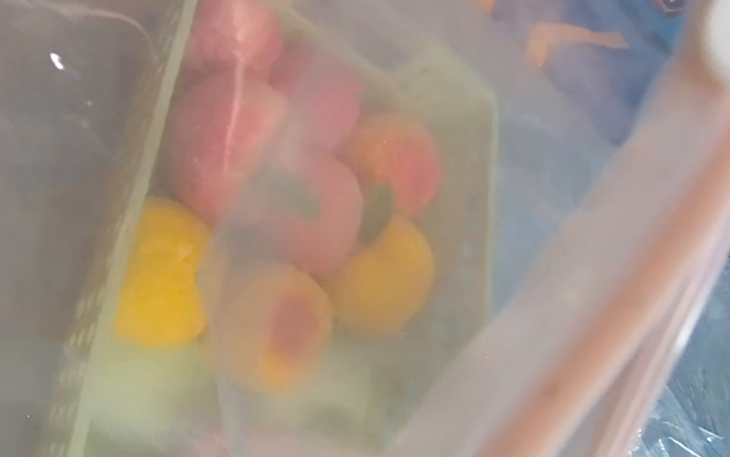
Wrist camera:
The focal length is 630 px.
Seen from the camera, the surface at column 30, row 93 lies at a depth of 0.29 m.
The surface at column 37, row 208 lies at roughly 0.28 m from the camera.
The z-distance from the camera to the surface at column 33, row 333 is 0.27 m.
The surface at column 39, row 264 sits 0.28 m from the camera.
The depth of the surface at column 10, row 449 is 0.25 m.
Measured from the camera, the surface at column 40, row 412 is 0.26 m away.
